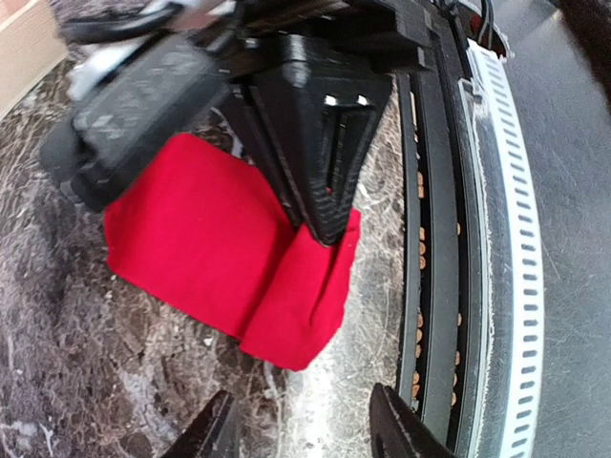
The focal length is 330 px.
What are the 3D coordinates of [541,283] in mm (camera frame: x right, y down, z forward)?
(180, 40, 194)

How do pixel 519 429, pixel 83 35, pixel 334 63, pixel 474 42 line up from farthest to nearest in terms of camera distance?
pixel 474 42 > pixel 519 429 > pixel 334 63 > pixel 83 35

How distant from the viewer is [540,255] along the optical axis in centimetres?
20.0

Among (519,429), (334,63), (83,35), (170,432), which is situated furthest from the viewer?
(519,429)

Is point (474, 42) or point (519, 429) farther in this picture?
point (474, 42)

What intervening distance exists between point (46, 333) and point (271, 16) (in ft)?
0.562

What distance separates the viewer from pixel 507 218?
200 mm

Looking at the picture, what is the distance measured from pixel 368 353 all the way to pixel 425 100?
0.177m

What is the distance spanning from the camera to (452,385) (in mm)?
163

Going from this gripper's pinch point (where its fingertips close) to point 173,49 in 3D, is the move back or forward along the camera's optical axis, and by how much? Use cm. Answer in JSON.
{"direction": "back", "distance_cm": 2.4}

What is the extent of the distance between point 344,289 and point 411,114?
0.139m

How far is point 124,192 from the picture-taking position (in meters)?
0.067

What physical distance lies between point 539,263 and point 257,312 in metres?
0.207

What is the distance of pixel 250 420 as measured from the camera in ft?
0.450

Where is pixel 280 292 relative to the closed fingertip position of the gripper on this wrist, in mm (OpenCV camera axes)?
(-9, -26, 45)

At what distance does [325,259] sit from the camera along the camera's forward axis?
0.458 ft

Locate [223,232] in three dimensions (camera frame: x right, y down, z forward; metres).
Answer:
(-0.034, 0.001, 0.151)

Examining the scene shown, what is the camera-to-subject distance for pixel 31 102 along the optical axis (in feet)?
0.494

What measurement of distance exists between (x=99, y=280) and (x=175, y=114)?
4.25 inches

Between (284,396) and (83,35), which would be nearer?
(83,35)

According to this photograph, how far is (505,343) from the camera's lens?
174mm

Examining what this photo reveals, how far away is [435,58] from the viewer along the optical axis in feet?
0.772

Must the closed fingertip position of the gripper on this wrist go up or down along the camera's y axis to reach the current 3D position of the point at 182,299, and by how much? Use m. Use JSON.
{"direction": "up", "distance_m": 0.020}

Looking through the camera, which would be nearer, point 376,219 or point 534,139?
point 376,219

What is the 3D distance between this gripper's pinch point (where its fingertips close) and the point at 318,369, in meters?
0.063

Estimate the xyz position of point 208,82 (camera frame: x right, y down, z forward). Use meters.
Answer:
(-0.023, -0.038, 0.076)

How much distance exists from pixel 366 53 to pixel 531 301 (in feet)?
0.645
